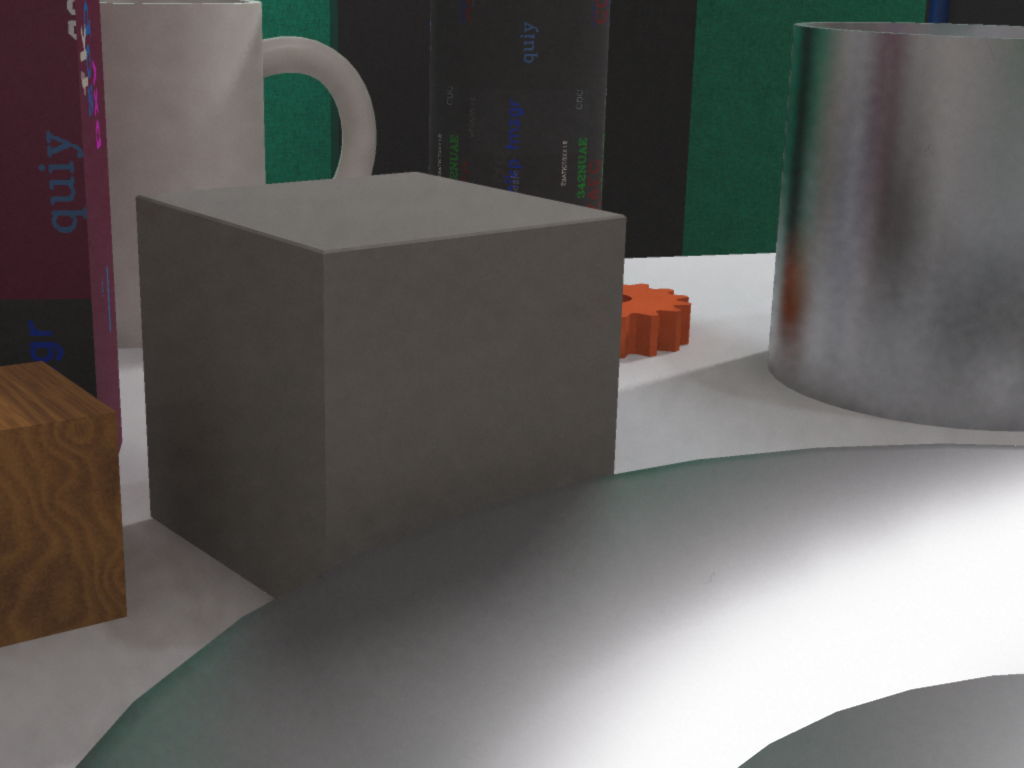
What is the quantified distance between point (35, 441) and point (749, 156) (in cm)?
288.1

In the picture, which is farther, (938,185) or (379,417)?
(938,185)

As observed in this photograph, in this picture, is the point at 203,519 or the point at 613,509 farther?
the point at 203,519

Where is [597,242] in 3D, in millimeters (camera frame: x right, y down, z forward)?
(14, -23, 232)

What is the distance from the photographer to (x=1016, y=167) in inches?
11.98

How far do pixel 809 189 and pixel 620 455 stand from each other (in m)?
0.084

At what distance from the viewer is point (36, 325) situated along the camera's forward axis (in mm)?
248

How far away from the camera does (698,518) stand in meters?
0.222

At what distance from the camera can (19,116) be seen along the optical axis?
0.780 feet

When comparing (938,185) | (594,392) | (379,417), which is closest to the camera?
(379,417)

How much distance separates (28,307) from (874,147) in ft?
0.591

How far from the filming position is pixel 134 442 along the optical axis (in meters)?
0.298

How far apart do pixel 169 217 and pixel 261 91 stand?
162mm

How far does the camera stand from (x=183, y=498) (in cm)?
24.6

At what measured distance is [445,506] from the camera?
224 mm

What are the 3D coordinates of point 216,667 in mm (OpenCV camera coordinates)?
(-34, 32, 165)

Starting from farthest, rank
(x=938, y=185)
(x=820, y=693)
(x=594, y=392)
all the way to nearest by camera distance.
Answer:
(x=938, y=185) > (x=594, y=392) > (x=820, y=693)

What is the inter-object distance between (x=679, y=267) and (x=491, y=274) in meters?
0.275

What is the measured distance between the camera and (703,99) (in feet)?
9.560

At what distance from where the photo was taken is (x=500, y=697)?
0.175m

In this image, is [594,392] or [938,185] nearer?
[594,392]

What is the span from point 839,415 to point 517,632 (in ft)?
0.527

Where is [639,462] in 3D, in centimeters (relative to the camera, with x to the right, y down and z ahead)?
(2.6, 1.6, 29.4)
